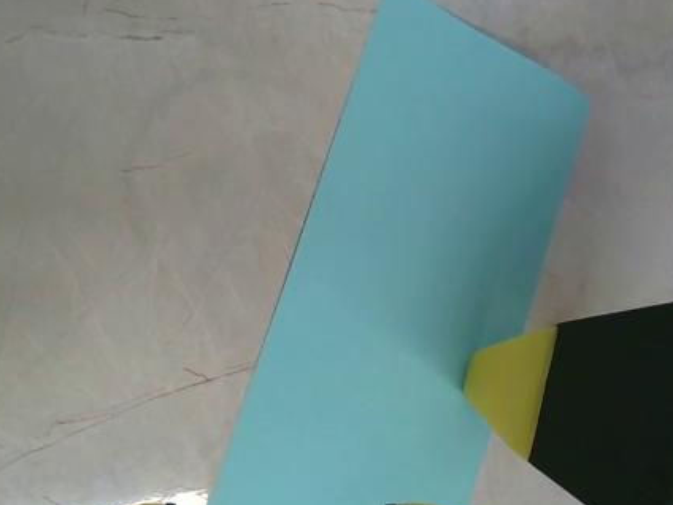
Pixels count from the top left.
Prompt: What's the depth to the spot at pixel [416, 494]?
Response: 8.3 in

Prompt: Is the camera closer to the spot at pixel [588, 356] than to the spot at pixel [488, 40]? Return a boolean.
Response: true

Prompt: From where this photo was taken, how far away is the spot at pixel [297, 259]?
Response: 6.5 in

Prompt: depth from camera for the spot at pixel [354, 121]
Response: 6.8 in

Prompt: Checking: how far is the spot at pixel [24, 92] from my camera right now?
Response: 4.6 in

Prompt: What is the direct line distance between the spot at pixel [488, 40] and the spot at pixel [416, 494]?
Response: 5.9 in

Prompt: How far back from the lens is the spot at pixel [572, 394]?
Response: 6.2 in

